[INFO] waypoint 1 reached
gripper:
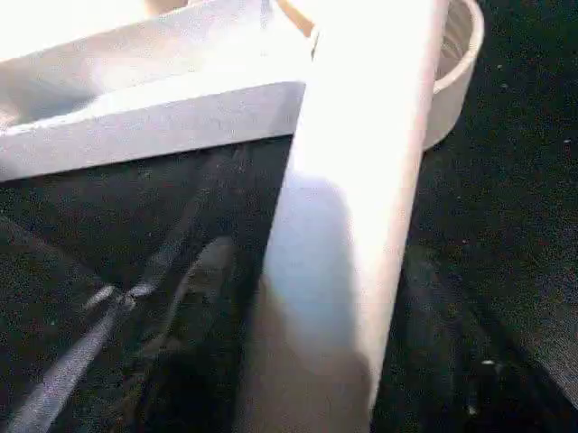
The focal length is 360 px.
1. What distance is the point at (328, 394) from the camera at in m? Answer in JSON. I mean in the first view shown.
{"result_m": 0.077}
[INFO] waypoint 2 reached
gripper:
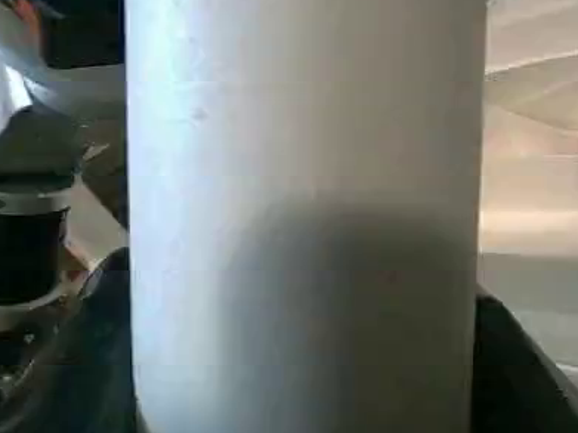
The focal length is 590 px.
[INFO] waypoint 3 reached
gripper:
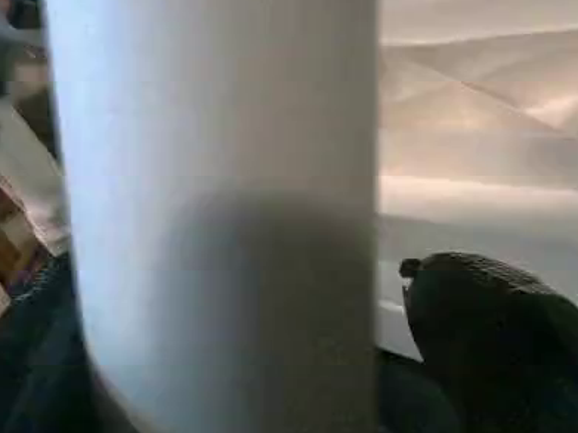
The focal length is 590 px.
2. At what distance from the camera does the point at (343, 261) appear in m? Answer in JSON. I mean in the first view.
{"result_m": 0.084}
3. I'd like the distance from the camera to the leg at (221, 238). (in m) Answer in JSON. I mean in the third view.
{"result_m": 0.061}
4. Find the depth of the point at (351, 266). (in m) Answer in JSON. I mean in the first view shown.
{"result_m": 0.083}
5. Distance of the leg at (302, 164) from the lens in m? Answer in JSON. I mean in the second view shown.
{"result_m": 0.060}
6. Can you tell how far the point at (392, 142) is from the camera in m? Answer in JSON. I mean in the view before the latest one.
{"result_m": 0.062}
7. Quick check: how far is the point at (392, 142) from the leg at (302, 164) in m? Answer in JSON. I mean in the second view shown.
{"result_m": 0.010}
